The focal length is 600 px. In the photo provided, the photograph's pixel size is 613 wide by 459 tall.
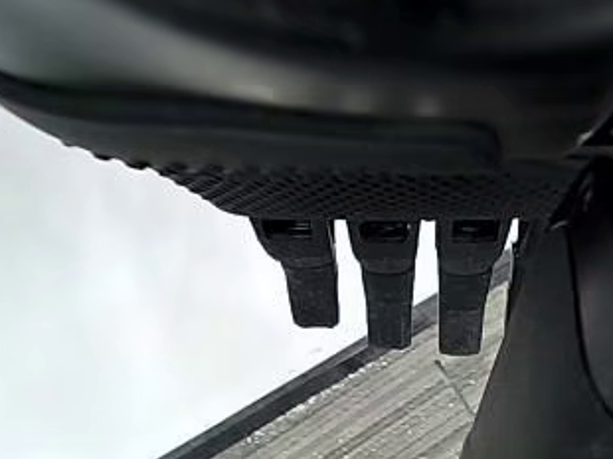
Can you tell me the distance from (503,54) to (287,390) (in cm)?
55.9

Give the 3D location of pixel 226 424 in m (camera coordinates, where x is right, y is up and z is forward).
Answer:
(-0.075, -0.182, 0.565)

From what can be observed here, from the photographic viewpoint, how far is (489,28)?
2.04 inches

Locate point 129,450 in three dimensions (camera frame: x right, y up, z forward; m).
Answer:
(-0.151, -0.191, 0.534)

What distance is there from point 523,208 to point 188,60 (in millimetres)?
43

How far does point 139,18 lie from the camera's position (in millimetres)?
58

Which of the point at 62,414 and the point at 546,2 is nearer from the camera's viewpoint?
the point at 546,2

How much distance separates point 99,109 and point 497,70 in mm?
38

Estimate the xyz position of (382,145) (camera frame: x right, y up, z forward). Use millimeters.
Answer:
(8, 8, 62)

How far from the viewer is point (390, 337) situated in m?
0.163

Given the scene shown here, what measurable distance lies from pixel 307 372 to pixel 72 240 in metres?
0.238

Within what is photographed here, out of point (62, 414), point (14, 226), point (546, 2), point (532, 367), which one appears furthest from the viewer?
point (62, 414)

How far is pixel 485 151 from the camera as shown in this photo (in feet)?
0.205

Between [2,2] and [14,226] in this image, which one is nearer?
[2,2]

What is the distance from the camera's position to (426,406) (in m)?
0.572

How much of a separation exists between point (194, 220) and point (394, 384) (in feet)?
0.838

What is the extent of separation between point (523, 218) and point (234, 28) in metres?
0.045

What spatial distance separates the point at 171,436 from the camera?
54.3 cm

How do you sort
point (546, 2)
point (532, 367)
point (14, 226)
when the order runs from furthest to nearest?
point (14, 226), point (532, 367), point (546, 2)

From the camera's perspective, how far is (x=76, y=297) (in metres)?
0.458

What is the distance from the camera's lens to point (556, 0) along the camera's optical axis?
49mm

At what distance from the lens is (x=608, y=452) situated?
0.198ft

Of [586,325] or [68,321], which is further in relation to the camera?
[68,321]
